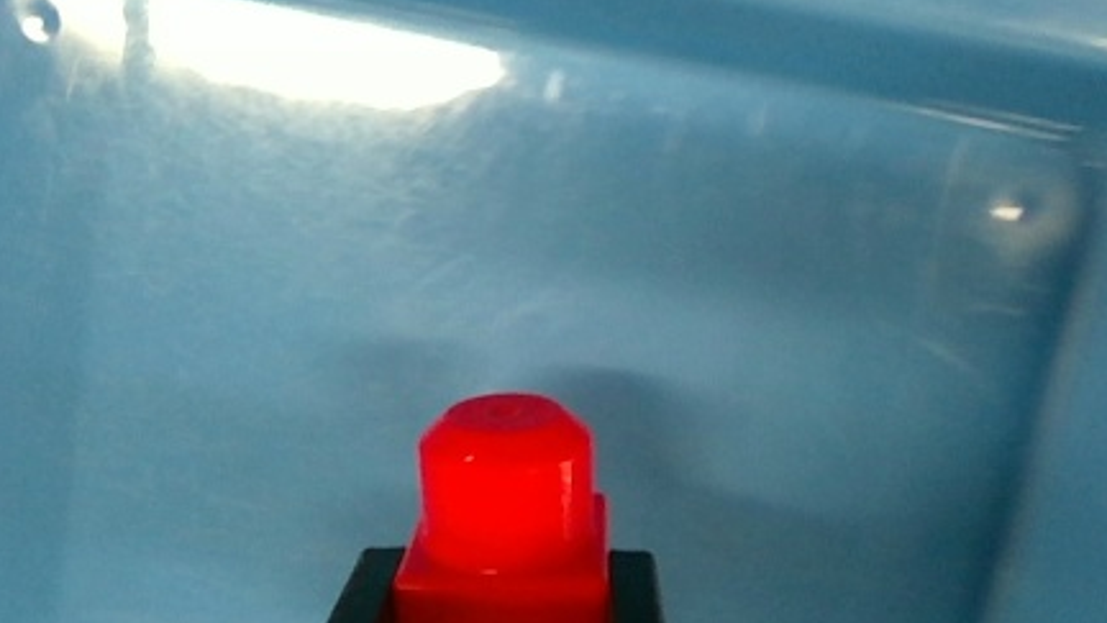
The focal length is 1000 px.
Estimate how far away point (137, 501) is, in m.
0.203
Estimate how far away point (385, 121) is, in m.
0.188
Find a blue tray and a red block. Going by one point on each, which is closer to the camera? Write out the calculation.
Blue tray: pixel (185, 144), depth ~ 19.1 cm
Red block: pixel (503, 575), depth ~ 14.4 cm
Compare the depths: 14.4 < 19.1
Answer: red block
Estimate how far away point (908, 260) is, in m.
0.187
